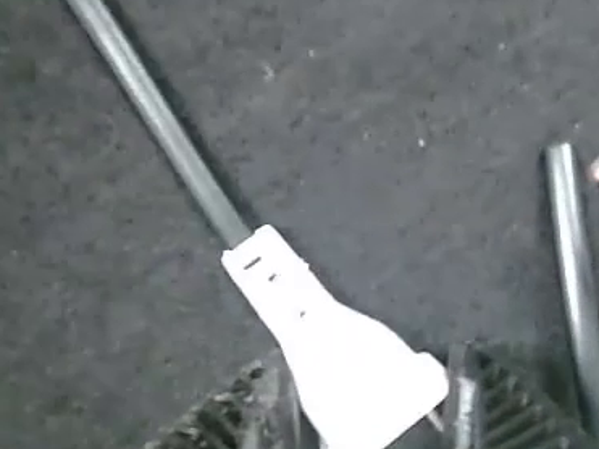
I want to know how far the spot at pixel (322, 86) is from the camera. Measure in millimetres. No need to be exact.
113 millimetres
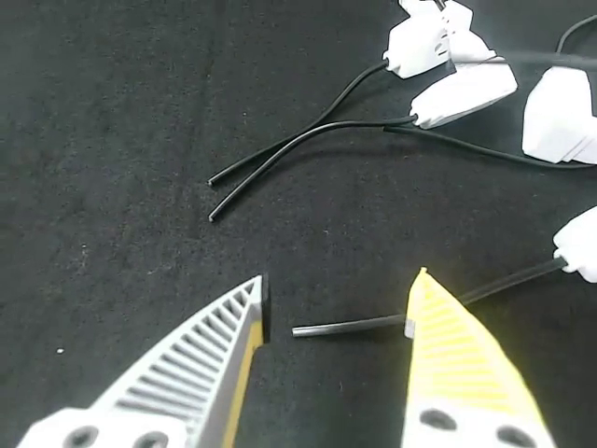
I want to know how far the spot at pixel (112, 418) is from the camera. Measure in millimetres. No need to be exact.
74 millimetres
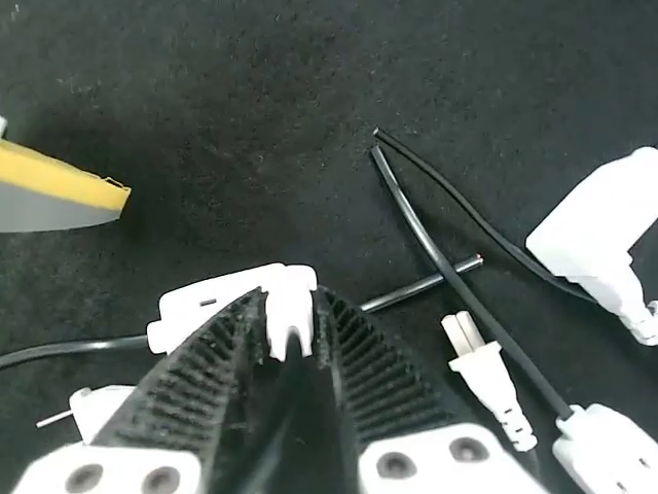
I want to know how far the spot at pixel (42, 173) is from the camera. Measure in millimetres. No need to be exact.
143 millimetres
